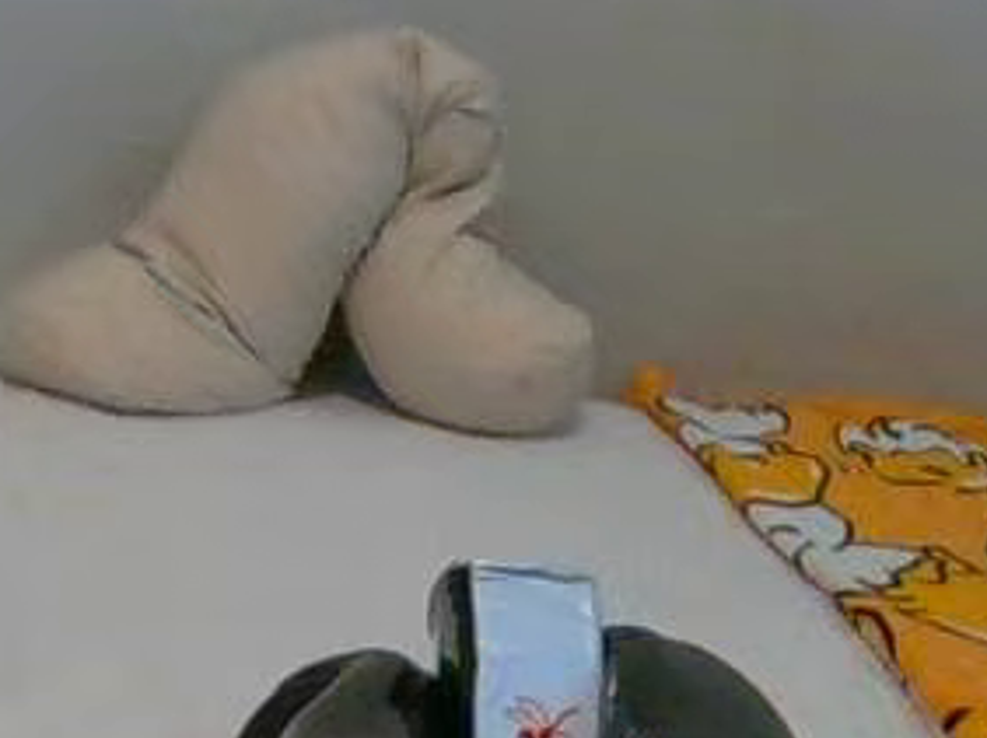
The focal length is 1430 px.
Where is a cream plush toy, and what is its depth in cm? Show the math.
Pixel: (330, 183)
Edge pixels: (286, 398), (308, 45)
Size in the image = sqrt((308 - 286)**2 + (398 - 45)**2) = 354 px
True size ~ 27.6 cm
Distance from the camera = focal length * true size / size in the image = 1430 * 27.6 / 354 = 111.5 cm
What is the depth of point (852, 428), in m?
1.228
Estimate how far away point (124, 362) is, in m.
1.060
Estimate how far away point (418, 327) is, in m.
1.114
